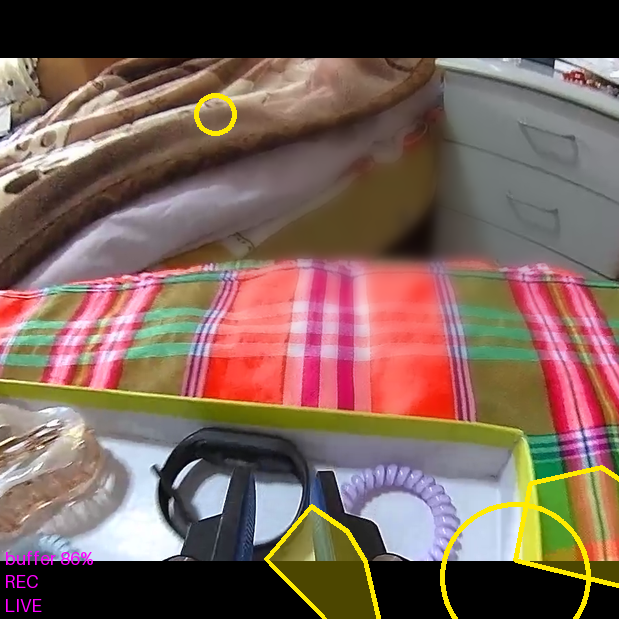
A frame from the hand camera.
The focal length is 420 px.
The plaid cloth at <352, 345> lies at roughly 0.22 meters from the camera.
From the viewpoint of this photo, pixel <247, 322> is 0.24 meters away.
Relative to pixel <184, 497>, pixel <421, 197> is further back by 0.63 meters.
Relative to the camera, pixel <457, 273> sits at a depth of 0.26 meters.
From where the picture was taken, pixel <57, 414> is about 0.17 meters away.
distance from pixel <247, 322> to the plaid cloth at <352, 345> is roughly 0.06 meters
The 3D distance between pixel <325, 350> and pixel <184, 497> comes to 0.10 meters.
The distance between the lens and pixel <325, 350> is 0.22 meters.
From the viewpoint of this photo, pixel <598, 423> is 0.17 meters away.
